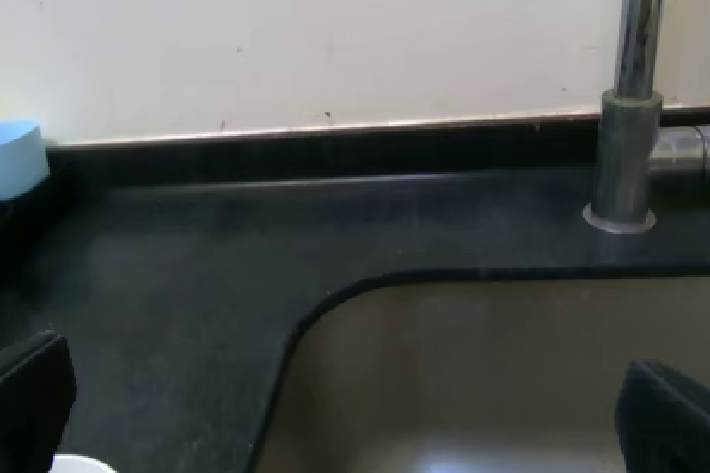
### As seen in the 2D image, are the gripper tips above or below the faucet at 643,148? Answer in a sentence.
The gripper tips appear below the faucet at 643,148 in the 2D image.

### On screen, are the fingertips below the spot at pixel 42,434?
No.

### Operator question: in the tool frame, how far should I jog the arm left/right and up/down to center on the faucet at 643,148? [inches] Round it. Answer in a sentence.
It's 7 in to the right and 3 in down in the gripper's frame.

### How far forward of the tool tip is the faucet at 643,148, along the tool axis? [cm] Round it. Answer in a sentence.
Depth-wise, along the approach, the faucet at 643,148 lies in front of the fingers by 26 cm.

